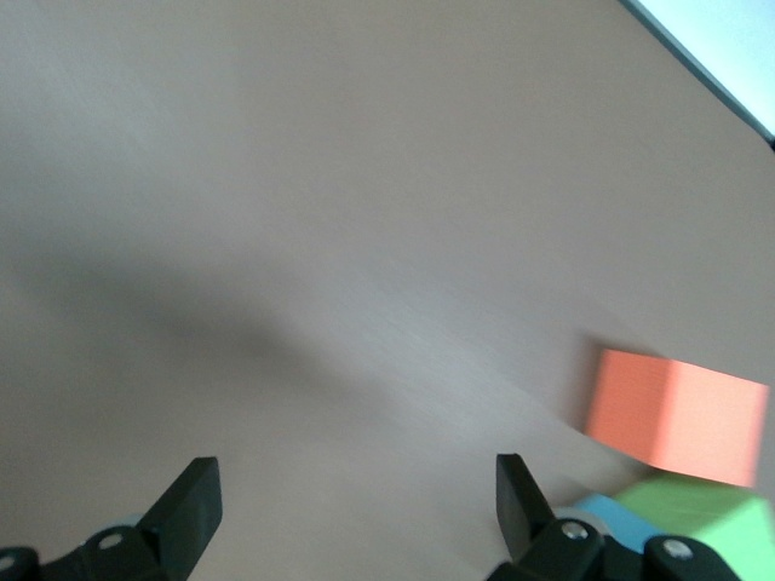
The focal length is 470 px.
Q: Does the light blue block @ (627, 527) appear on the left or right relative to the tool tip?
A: right
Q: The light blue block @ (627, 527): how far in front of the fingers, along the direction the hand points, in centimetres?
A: 9.1 centimetres
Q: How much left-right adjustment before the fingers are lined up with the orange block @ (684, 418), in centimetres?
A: 17.4 centimetres to the right
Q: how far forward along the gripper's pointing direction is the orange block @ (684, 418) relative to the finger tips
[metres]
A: 0.089 metres
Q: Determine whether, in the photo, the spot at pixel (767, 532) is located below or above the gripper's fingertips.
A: below
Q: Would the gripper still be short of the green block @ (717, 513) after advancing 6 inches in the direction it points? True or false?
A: false
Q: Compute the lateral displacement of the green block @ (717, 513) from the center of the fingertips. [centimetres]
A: 19.4 centimetres to the right
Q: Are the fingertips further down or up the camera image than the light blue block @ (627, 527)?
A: up
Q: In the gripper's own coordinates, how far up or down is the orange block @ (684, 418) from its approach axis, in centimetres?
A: 2.0 centimetres down
